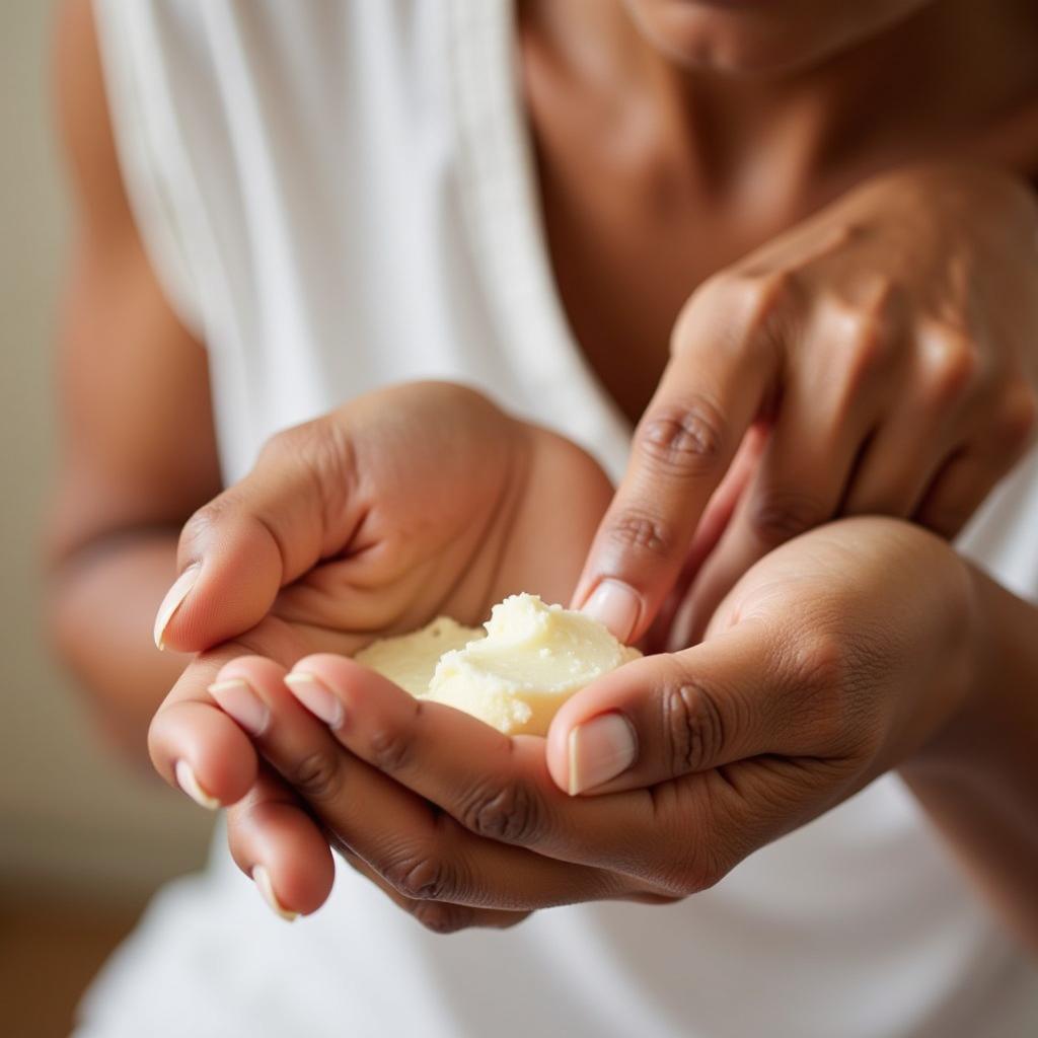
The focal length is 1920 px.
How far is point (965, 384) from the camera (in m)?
0.46
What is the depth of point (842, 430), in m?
0.46
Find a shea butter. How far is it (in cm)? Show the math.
Pixel: (503, 661)
Edge pixels: (359, 661), (638, 655)
Apparent size = √((638 − 359)² + (661 − 655)²) = 279 px
Real size ≈ 6.0 cm
Depth = focal length × real size / apparent size = 1920 × 6.0 / 279 = 41.3 cm
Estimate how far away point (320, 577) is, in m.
0.44
